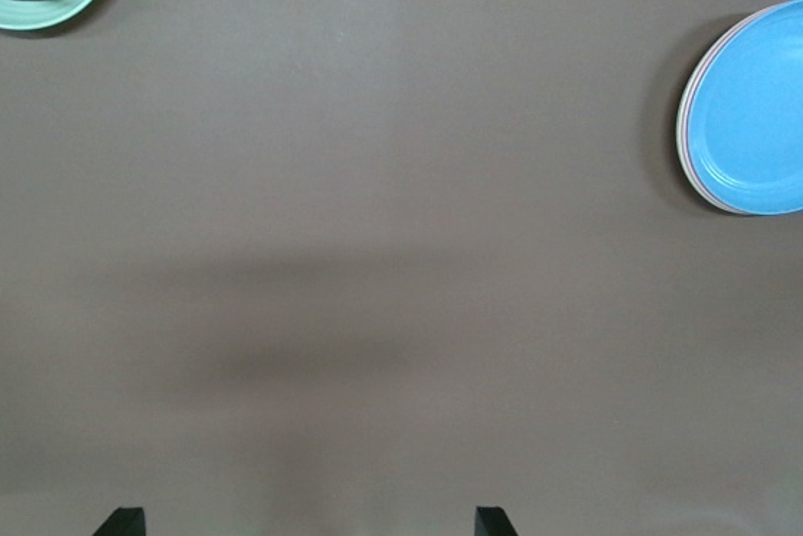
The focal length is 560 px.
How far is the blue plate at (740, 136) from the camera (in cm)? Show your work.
Real size ≈ 17.5 cm
Edges: (741, 29), (741, 211)
Apparent size = 211 - 29 = 182 px
Distance from the camera = focal length * real size / apparent size = 560 * 17.5 / 182 = 53.8 cm
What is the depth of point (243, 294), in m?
0.59
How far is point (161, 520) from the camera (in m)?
0.67
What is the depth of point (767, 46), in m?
0.54
